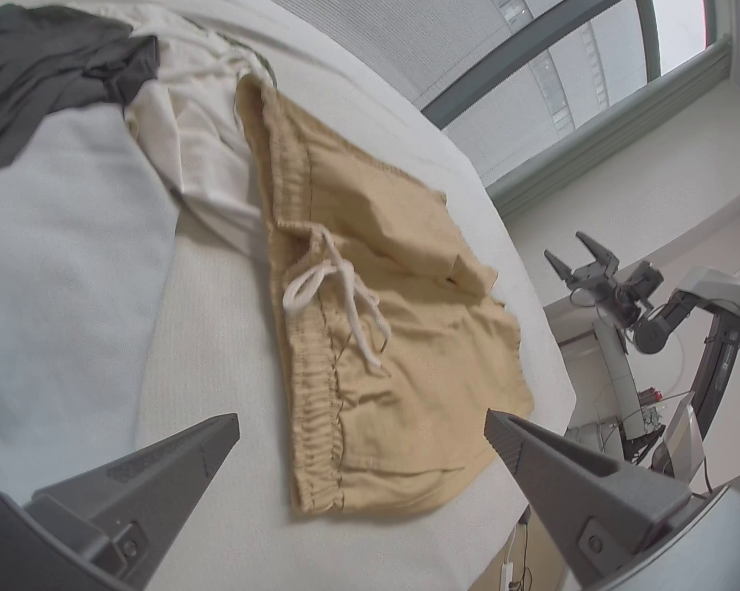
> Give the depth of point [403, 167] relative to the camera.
47.7 centimetres.
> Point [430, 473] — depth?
19.4 centimetres.
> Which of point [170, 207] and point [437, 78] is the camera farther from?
Point [437, 78].
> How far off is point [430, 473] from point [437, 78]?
162.4 centimetres.
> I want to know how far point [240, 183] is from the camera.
16.2 centimetres.
